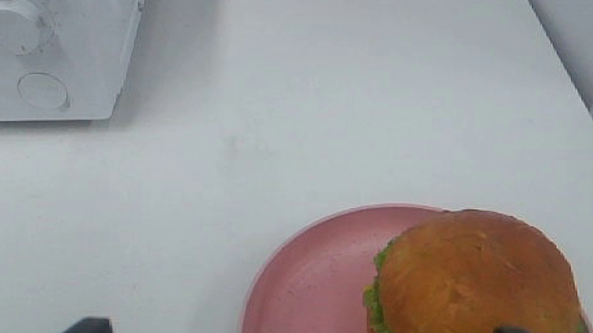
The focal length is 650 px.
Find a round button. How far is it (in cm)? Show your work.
Location: (42, 91)
Endpoints: (18, 91), (66, 91)
Size in the image = 66 − 18 = 48 px
Actual size ≈ 3.6 cm
Depth = focal length × actual size ÷ size in the image = 650 × 3.6 ÷ 48 = 48.8 cm
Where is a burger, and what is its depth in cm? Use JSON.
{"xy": [467, 273], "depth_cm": 31.8}
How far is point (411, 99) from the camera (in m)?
0.57
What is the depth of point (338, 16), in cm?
65.7
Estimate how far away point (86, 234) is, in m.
0.46
